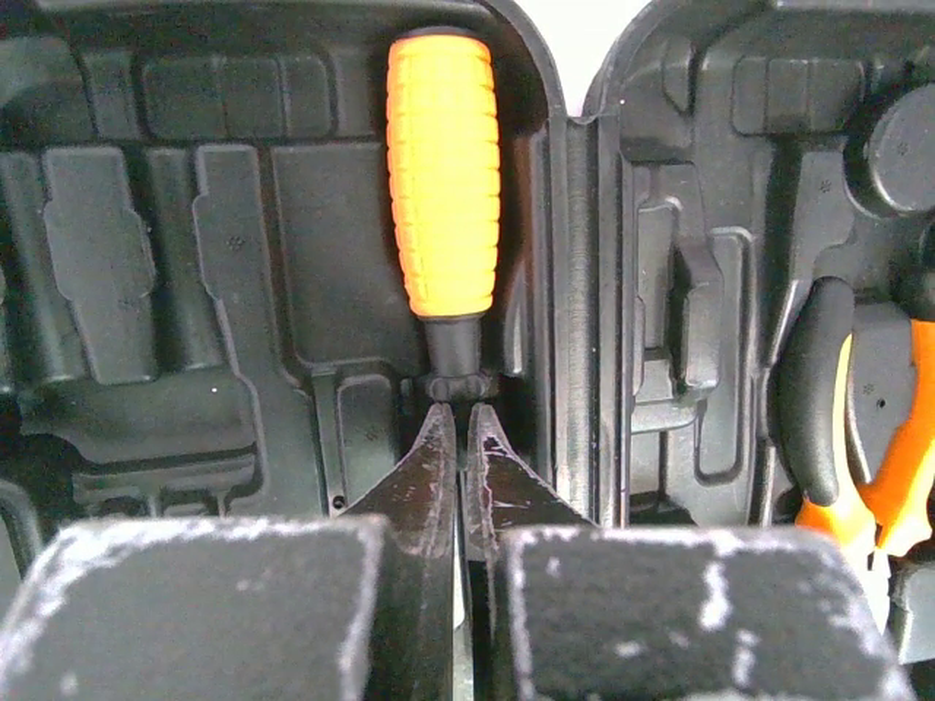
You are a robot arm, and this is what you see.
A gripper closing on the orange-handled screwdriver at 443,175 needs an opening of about 0.02 metres.
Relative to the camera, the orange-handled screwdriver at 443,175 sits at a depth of 0.12 metres.
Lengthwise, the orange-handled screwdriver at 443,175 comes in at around 0.08 metres.
